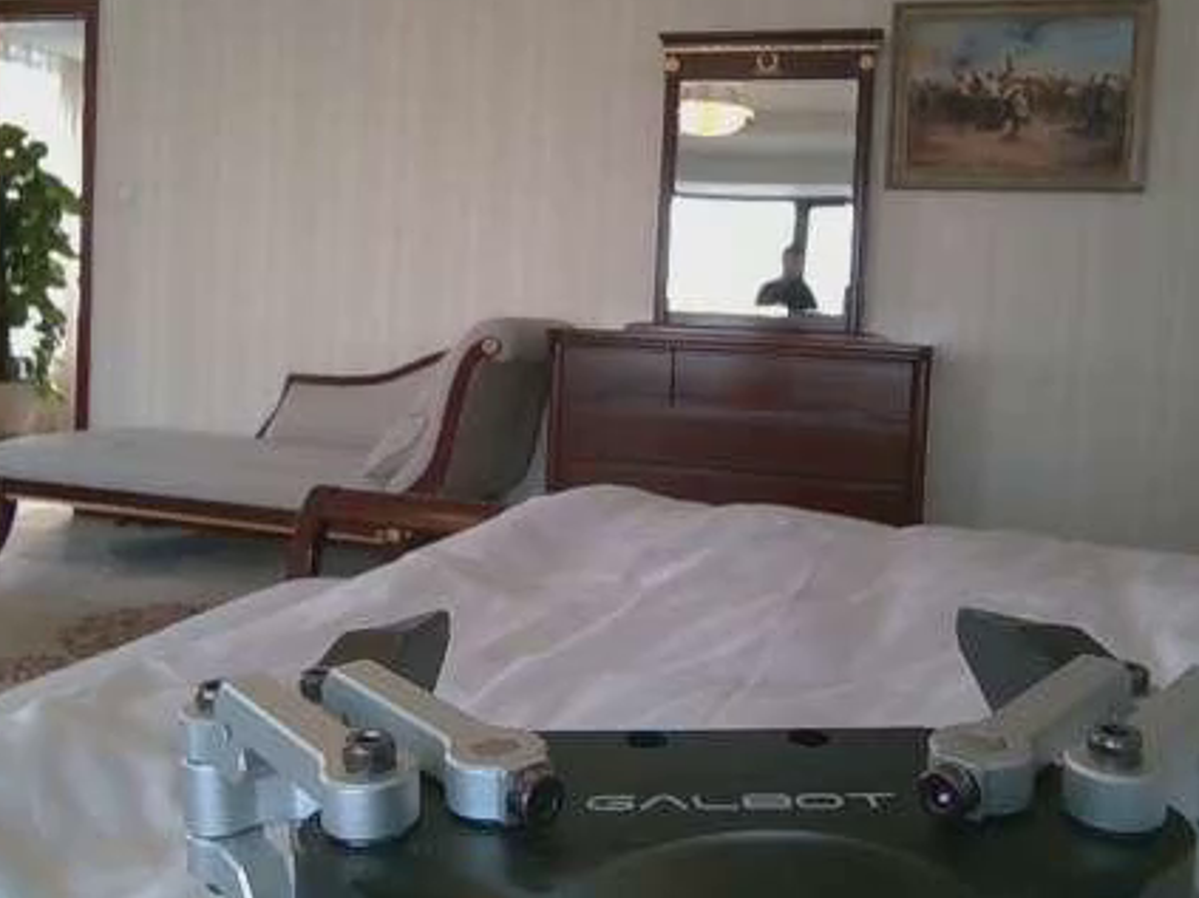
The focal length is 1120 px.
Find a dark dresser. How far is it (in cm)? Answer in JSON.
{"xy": [814, 420], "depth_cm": 327.0}
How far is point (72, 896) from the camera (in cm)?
58.3
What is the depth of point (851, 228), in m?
3.648
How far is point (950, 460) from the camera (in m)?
3.646
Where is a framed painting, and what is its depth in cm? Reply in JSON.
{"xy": [1027, 92], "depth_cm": 352.8}
